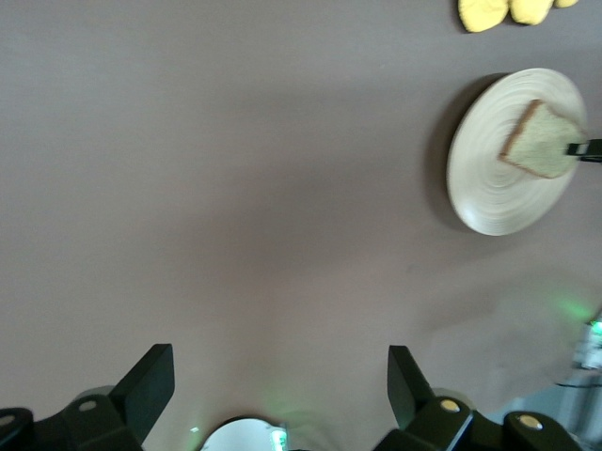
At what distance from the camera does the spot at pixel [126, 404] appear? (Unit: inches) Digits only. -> 4.5
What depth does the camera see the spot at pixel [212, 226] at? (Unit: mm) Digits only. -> 565
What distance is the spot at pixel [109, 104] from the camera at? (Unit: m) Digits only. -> 0.467
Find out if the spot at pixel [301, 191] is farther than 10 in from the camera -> yes
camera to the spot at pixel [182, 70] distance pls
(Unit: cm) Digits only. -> 48.0
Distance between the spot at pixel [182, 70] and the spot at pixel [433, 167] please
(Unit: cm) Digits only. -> 44.5
